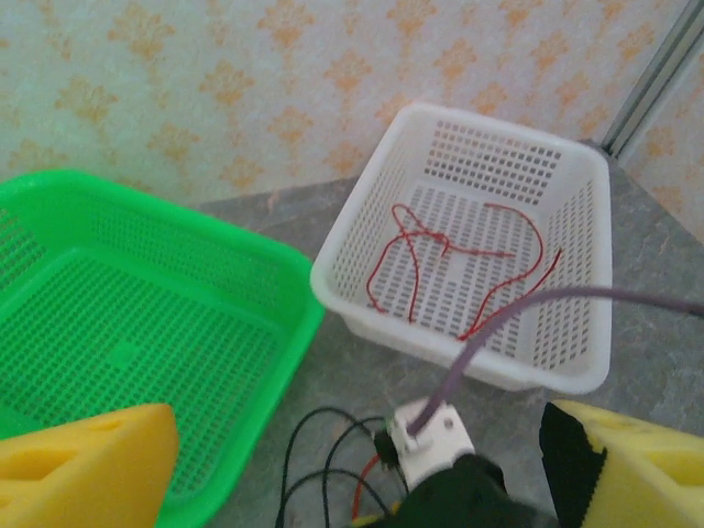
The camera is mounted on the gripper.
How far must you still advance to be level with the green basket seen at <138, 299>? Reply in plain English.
The green basket seen at <138, 299> is 0.341 meters ahead.

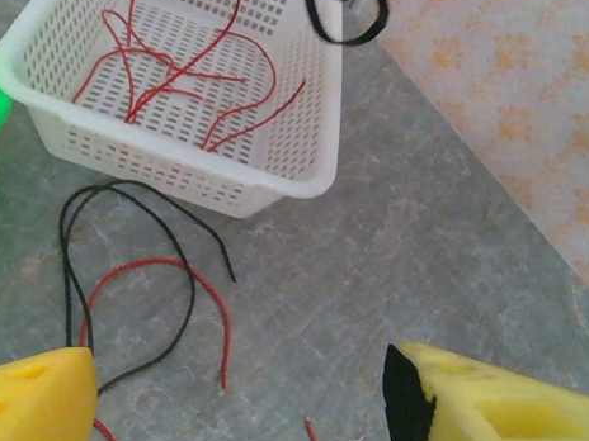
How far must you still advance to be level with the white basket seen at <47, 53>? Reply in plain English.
The white basket seen at <47, 53> is 0.343 meters ahead.

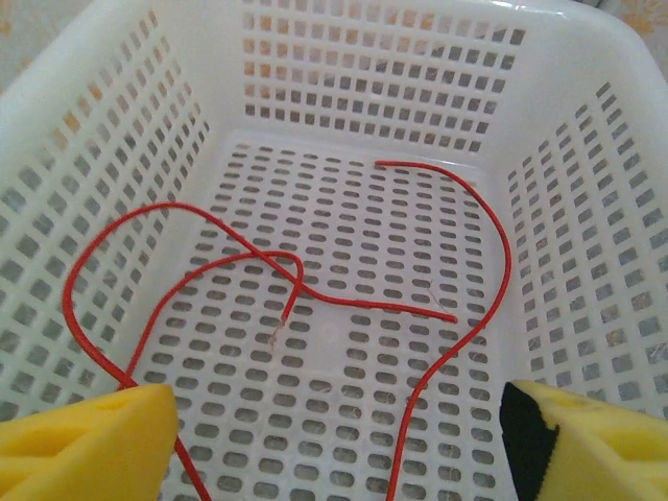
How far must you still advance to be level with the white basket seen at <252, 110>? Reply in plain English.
The white basket seen at <252, 110> is 0.227 meters ahead.

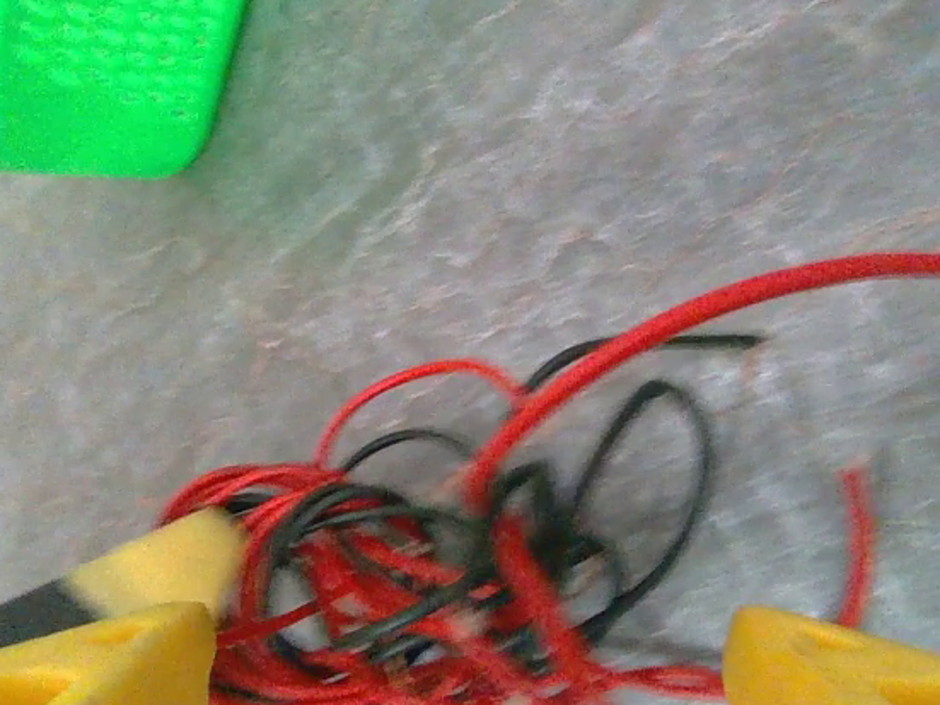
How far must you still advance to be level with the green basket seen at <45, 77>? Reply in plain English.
The green basket seen at <45, 77> is 0.175 meters ahead.

